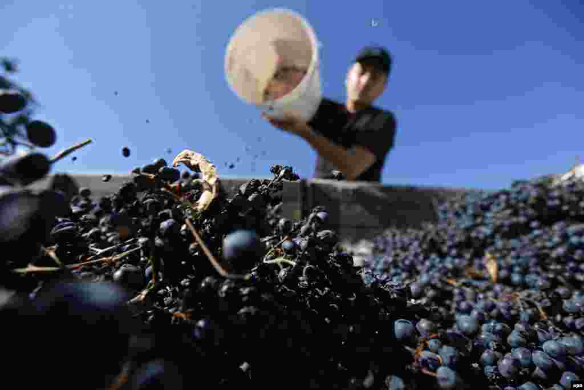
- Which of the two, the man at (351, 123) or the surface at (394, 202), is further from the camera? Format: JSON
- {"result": "man at (351, 123)"}
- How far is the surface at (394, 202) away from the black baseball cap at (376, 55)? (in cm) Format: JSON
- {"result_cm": 100.3}
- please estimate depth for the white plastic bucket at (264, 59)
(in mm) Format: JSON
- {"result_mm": 1355}
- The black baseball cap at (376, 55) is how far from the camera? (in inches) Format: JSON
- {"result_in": 74.5}
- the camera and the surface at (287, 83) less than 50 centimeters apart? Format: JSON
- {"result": false}
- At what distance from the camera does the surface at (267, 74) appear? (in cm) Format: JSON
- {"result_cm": 133.7}
